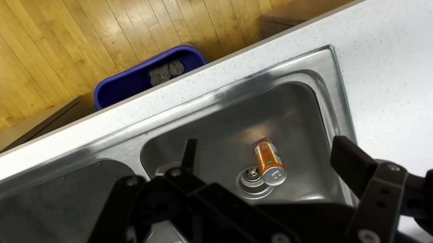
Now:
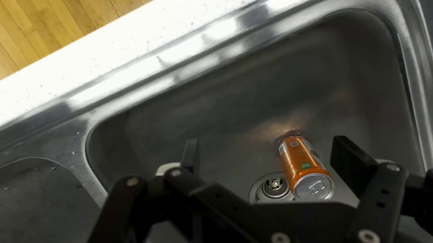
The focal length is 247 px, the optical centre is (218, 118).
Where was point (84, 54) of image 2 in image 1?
[146, 103]
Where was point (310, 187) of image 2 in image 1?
[272, 175]
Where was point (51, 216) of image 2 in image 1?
[94, 197]
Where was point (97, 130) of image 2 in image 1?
[148, 142]
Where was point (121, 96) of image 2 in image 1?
[164, 125]
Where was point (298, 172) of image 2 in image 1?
[266, 166]
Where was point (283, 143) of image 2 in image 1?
[258, 146]
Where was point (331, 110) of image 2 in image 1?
[288, 125]
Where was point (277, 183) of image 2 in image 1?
[254, 172]
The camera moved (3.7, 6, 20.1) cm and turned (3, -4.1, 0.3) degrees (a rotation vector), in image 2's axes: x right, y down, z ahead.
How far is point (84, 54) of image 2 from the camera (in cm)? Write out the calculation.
Same point in image 1: (146, 103)
Lens distortion: small
With the camera's turn undone = (146, 103) rotated by (-3, 4.1, -0.3) degrees = (165, 116)
Parallax in x = 165 − 84 = 81 px
Pixels from centre = 165 − 218 = -53 px
Depth = (focal length × move right − pixels from centre × move ahead) ÷ parallax = (247 × 3.7 − (-53) × 20.1) ÷ 81 = (913.9 − (-1065.3)) ÷ 81 = 1979.2 ÷ 81 = 24.4 cm
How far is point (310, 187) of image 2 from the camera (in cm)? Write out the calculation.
Same point in image 1: (272, 175)
Lens distortion: small
With the camera's turn undone = (272, 175) rotated by (-3, 4.1, -0.3) degrees = (292, 190)
Parallax in x = 292 − 310 = -18 px
Pixels from centre = 292 − 218 = 74 px
Depth = (focal length × move right − pixels from centre × move ahead) ÷ parallax = (247 × 3.7 − 74 × 20.1) ÷ (-18) = (913.9 − 1487.4) ÷ (-18) = -573.5 ÷ (-18) = 31.9 cm
